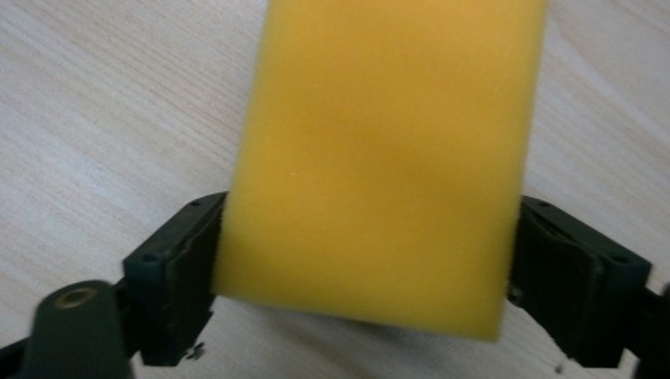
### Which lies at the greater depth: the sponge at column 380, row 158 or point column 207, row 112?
Point column 207, row 112.

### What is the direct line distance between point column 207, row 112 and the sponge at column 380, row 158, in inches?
2.6 in.

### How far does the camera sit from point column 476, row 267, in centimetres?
7.4 cm.

